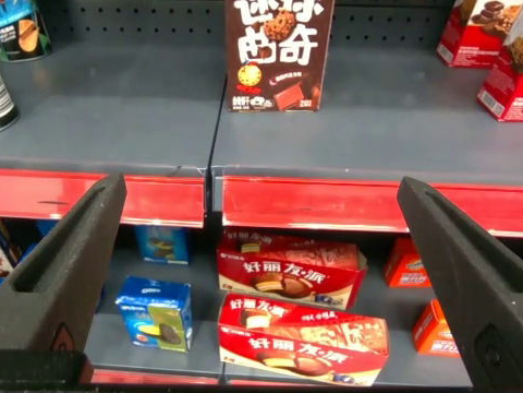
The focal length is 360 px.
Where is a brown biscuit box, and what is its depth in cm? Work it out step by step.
Position in the image: (278, 31)
Opposite edges: (228, 55), (326, 55)
Span in the image = 326 - 228 = 98 px
Physical span ~ 8.3 cm
Distance from the camera = focal length * physical span / span in the image = 360 * 8.3 / 98 = 30.5 cm
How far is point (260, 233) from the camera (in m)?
0.608
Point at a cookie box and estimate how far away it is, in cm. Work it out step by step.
Position in the image: (324, 345)
Opposite edges: (219, 326), (387, 357)
Span in the image = sqrt((387 - 219)**2 + (357 - 326)**2) = 171 px
Physical span ~ 22.4 cm
Distance from the camera = focal length * physical span / span in the image = 360 * 22.4 / 171 = 47.2 cm
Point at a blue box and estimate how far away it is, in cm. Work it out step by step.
Position in the image: (161, 240)
Opposite edges: (138, 245), (186, 245)
Span in the image = 186 - 138 = 48 px
Physical span ~ 9.3 cm
Distance from the camera = focal length * physical span / span in the image = 360 * 9.3 / 48 = 69.8 cm
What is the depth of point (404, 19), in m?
0.441
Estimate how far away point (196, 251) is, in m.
0.704
